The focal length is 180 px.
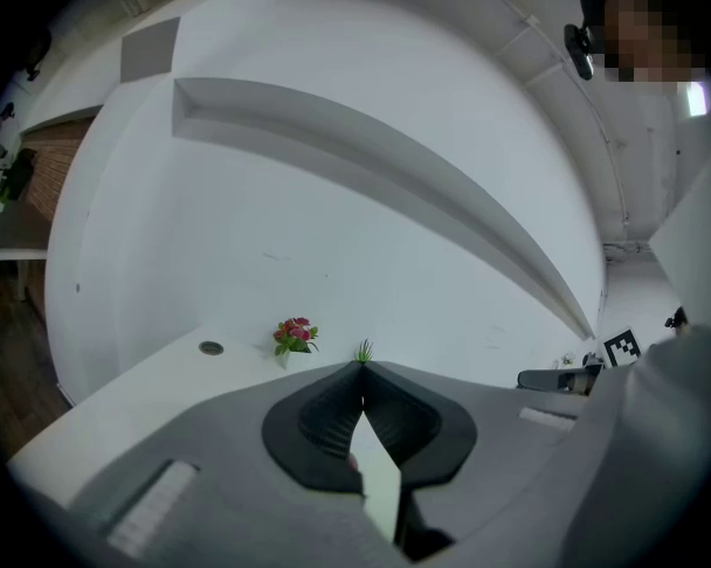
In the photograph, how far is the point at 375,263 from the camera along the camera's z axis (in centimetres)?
59.3

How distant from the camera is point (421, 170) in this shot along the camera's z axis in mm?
536

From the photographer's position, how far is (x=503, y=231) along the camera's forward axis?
67.1 centimetres

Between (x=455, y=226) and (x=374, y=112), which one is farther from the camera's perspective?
(x=455, y=226)

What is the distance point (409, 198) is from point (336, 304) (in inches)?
18.98

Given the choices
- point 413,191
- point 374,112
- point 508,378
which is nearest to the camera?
point 374,112

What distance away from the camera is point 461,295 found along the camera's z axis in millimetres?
693

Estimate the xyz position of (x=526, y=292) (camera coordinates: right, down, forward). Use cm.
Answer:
(108.7, 6.7, 84.5)

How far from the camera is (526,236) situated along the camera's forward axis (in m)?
0.600

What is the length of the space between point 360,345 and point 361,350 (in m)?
0.018

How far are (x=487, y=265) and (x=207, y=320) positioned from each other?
3.811 ft

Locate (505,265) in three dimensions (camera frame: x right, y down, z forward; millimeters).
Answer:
(814, -92, 771)

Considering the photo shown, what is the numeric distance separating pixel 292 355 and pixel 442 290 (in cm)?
59.1

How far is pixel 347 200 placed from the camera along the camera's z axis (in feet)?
1.838

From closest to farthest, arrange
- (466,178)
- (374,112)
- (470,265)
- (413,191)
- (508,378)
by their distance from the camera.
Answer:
(374,112), (466,178), (413,191), (470,265), (508,378)

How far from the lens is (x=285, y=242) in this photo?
1.712 feet

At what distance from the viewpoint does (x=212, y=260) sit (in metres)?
0.468

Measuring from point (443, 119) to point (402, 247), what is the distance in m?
0.493

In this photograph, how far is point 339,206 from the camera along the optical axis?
0.555 metres

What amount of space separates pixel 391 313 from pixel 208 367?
0.566 meters

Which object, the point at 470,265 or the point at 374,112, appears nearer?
the point at 374,112

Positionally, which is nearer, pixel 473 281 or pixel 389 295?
pixel 389 295

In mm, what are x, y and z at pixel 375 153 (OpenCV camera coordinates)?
(70, -468, 539)
